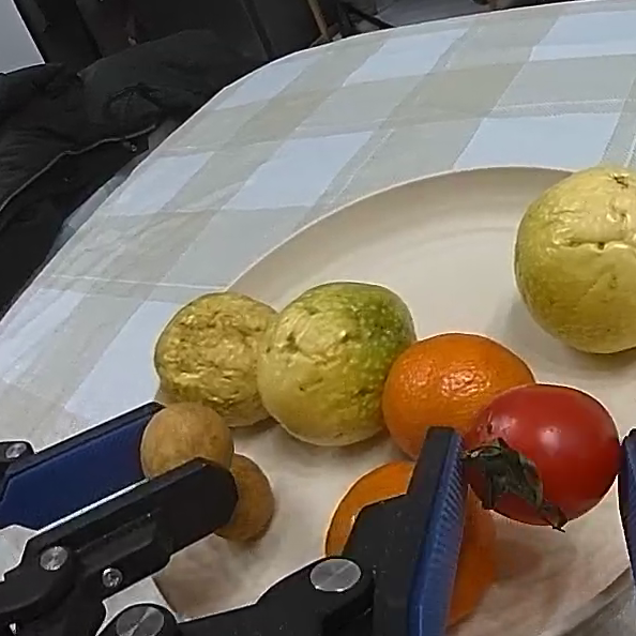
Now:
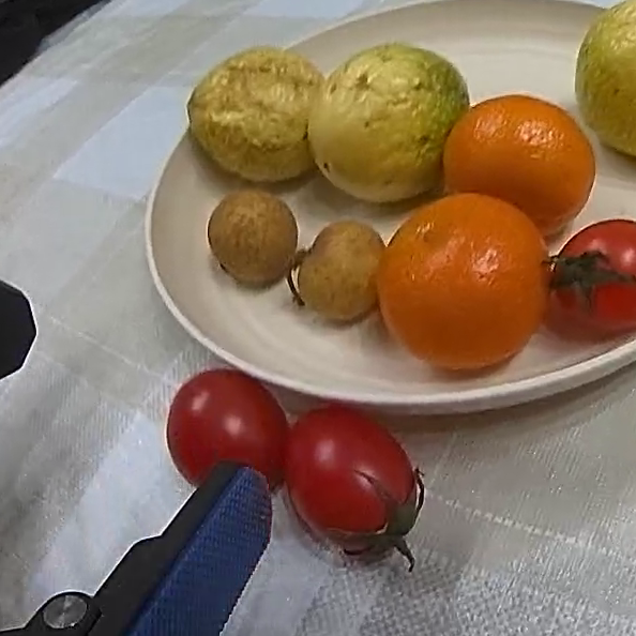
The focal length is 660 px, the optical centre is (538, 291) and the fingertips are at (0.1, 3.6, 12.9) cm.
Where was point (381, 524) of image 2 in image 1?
out of view
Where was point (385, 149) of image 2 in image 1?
[326, 408]
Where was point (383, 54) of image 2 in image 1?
[310, 304]
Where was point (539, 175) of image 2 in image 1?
[468, 423]
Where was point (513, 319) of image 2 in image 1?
[452, 594]
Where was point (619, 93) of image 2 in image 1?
[555, 304]
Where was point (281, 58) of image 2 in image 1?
[225, 308]
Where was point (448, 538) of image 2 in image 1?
out of view
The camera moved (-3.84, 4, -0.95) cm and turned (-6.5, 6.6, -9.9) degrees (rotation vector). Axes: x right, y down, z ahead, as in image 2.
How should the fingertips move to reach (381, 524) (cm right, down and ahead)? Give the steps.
In image 1: out of view, so can't triangulate
Depth ≈ 12.2 cm
Right of the camera ≈ -3.1 cm
Down from the camera ≈ 4.6 cm
Offset = (right, down, depth) - fingertips = (-3.1, 4.6, 12.2) - (0.1, 3.6, 12.9) = (-3.2, 1.0, -0.7) cm
Would the fingertips close on that exact spot? maybe
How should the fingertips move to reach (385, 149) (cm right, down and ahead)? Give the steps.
In image 1: (326, 408)
Lens distortion: small
Without the rotation = (326, 408) rotated by (6.5, -6.6, 9.9) degrees = (230, 290)
Shift in x = 230 - 385 = -155 px
Pixels from centre = 230 - 538 = -308 px
Depth = (focal length * move right - pixels from centre * move ahead) / shift = (660 * (-3.84) - (-308) * (-0.95)) / (-155) = (-2534.4 - 292.6) / (-155) = -2827 / (-155) = 18.2 cm
Right of the camera ≈ -4.4 cm
Down from the camera ≈ -4.1 cm
Offset = (right, down, depth) - fingertips = (-4.4, -4.1, 18.2) - (0.1, 3.6, 12.9) = (-4.5, -7.7, 5.3) cm
Would the fingertips close on that exact spot? no
